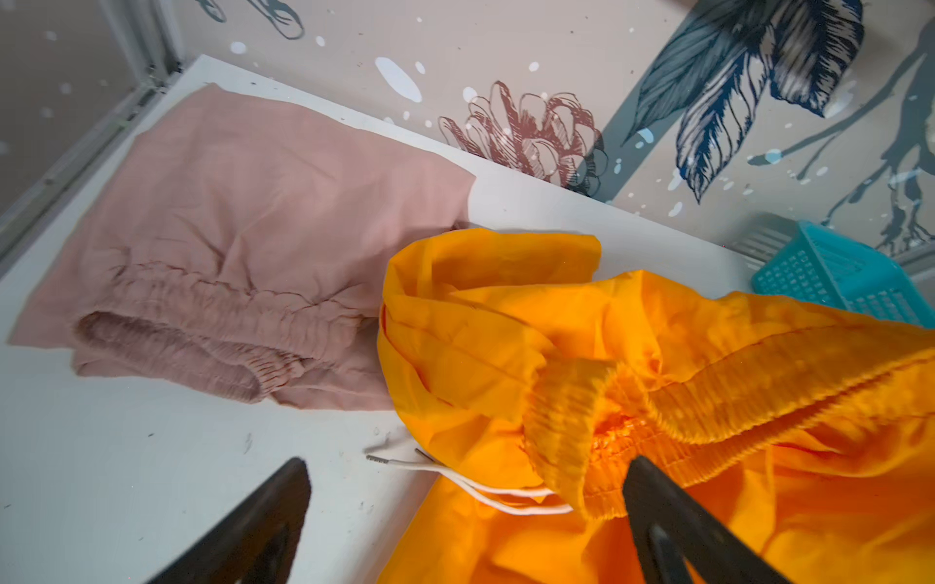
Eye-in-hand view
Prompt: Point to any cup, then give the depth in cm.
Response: not in view

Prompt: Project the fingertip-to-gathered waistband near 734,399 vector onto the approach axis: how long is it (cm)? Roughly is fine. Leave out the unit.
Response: 8

